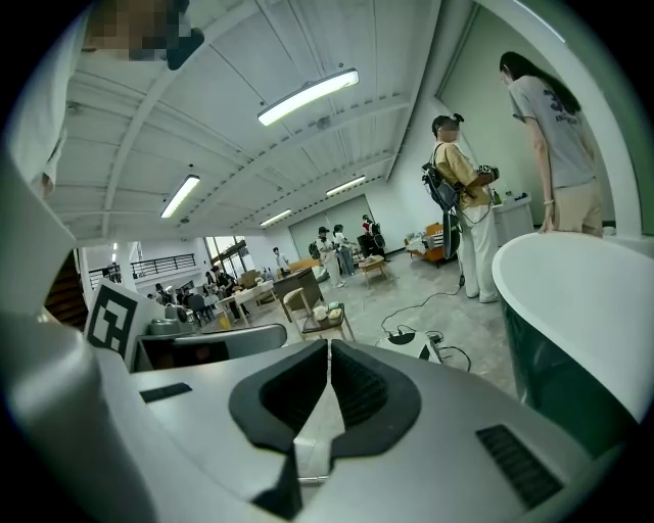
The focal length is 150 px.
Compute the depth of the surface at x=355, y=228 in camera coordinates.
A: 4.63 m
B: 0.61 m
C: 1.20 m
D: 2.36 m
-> A
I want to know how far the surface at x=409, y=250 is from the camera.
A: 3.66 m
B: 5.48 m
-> A
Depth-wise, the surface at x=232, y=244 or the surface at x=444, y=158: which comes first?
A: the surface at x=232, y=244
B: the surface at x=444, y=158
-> B
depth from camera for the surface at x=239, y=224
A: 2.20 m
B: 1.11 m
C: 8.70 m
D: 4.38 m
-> D
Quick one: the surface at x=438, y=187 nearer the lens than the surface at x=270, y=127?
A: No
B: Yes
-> B
